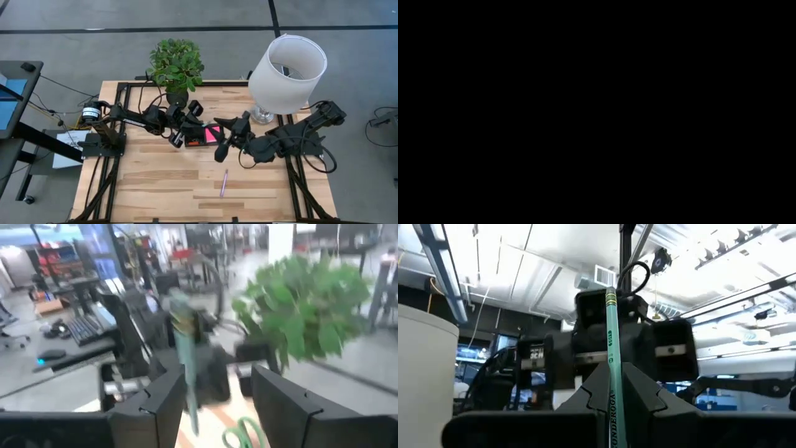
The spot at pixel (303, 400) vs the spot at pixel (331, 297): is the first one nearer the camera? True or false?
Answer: true
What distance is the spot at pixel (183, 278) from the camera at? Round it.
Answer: 5.4 metres
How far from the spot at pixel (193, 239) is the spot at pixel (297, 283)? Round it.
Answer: 5.1 metres
